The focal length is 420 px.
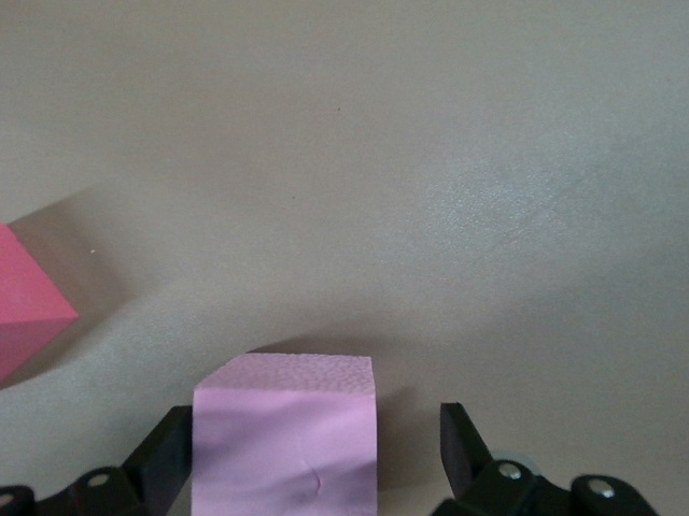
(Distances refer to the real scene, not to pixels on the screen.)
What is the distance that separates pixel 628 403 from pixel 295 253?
0.555 ft

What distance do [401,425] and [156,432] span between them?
0.357 feet

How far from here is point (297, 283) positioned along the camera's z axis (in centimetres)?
19.7

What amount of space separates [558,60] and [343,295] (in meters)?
0.15

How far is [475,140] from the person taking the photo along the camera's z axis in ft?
0.65

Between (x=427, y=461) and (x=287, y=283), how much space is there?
105 mm

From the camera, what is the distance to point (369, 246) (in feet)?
0.65

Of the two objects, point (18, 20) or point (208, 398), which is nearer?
point (208, 398)

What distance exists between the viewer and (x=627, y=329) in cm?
19.1

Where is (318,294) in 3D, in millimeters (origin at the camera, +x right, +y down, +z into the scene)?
(-13, 16, 197)

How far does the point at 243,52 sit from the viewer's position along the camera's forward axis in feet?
0.67

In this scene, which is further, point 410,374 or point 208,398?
point 410,374

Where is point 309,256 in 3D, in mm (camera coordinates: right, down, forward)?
(-18, -2, 198)

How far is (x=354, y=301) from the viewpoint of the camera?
7.72 inches

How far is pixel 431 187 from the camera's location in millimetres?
198

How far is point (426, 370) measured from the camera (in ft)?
0.64

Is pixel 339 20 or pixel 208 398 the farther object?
pixel 339 20
